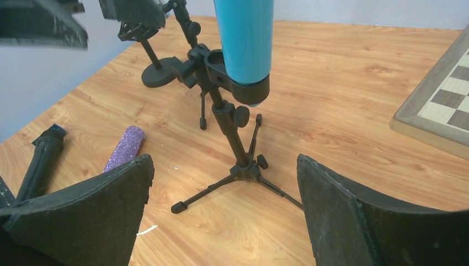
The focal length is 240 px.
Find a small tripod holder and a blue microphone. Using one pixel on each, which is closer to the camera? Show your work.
Small tripod holder: pixel (201, 71), depth ~ 19.8 cm
Blue microphone: pixel (245, 16), depth ~ 12.2 cm
Depths: 12.2 < 19.8
Closer to the camera: blue microphone
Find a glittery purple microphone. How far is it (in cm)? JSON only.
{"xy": [126, 151], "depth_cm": 42.3}
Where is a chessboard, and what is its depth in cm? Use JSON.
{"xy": [430, 119], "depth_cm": 31.5}
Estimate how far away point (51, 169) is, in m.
0.482
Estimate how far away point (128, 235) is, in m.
0.115
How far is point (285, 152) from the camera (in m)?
0.373
